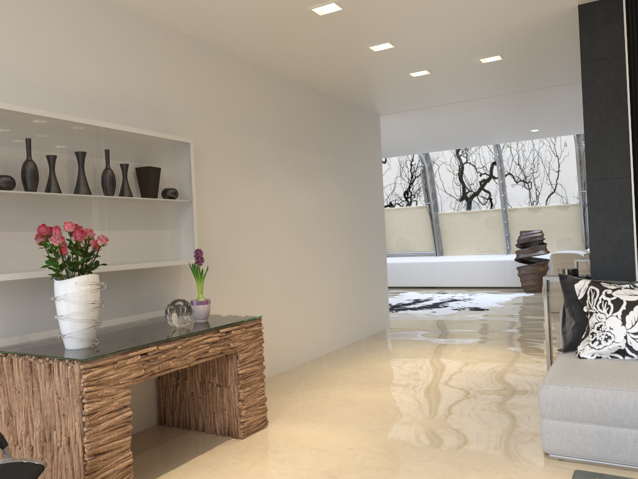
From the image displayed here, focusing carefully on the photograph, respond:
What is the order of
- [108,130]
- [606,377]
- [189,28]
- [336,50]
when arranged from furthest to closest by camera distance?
[336,50]
[189,28]
[108,130]
[606,377]

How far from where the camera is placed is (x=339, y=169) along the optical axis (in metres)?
6.48

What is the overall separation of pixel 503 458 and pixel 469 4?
307 cm

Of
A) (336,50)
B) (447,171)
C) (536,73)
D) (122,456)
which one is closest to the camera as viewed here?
(122,456)

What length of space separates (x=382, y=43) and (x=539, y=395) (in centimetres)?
313

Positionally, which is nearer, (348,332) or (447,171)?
(348,332)

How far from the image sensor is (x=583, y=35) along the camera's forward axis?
4099 mm

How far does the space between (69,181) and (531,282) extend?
378 inches

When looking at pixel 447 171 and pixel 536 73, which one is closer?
pixel 536 73

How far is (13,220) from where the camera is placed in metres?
2.89

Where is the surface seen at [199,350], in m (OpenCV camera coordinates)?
(-0.69, 0.64, 3.19)

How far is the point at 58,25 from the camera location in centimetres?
336

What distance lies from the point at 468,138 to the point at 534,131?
3.57 feet

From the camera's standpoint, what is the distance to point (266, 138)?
521 centimetres

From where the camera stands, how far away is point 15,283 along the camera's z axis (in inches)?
120

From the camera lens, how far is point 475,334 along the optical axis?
22.1ft

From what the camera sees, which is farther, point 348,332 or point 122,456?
point 348,332

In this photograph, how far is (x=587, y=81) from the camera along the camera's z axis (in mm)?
4092

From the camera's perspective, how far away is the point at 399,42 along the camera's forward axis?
15.5 ft

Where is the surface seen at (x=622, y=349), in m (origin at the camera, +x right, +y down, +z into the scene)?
(1.78, 0.65, 3.24)

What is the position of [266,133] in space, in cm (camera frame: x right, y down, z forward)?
(-49, -100, 522)

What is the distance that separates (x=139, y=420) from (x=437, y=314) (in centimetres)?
562

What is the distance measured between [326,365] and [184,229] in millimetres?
2260
